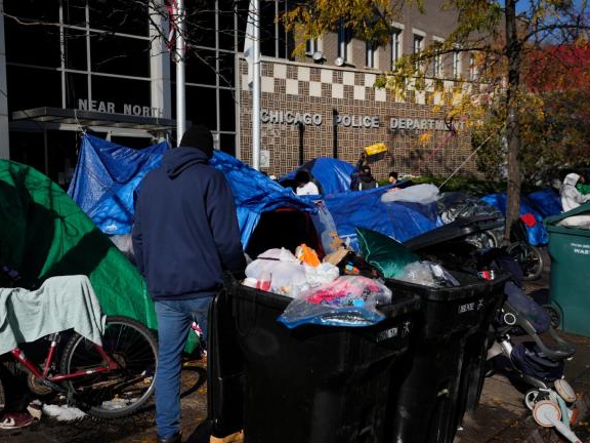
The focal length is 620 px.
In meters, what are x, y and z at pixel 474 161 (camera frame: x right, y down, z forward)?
(6.97, -2.33, 24.32)

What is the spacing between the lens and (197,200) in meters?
3.34

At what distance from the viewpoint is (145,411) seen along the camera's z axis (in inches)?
168

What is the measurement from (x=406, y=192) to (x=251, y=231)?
4480 millimetres

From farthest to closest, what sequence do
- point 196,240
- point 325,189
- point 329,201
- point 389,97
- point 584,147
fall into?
point 389,97 > point 584,147 > point 325,189 > point 329,201 > point 196,240

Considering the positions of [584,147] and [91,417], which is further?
[584,147]

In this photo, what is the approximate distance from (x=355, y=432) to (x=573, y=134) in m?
15.1

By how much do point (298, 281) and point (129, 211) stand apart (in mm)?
4830

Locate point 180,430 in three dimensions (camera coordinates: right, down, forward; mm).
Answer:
(-729, 1330, 3896)

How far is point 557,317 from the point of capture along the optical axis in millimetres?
6719

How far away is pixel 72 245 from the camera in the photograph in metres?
5.35

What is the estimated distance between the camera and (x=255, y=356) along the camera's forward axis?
10.0 feet

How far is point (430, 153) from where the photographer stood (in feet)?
73.3

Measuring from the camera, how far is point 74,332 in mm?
4271

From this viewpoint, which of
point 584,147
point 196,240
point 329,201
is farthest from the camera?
point 584,147

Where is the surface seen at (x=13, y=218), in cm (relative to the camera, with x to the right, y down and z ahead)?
(-237, -2, 509)

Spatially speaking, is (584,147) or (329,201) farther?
(584,147)

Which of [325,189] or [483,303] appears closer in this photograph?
[483,303]

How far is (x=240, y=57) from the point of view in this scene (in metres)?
16.7

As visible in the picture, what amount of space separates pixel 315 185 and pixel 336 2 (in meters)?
4.59

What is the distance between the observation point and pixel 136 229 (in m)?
3.65

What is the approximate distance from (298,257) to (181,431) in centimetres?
148

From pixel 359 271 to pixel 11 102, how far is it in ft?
36.7
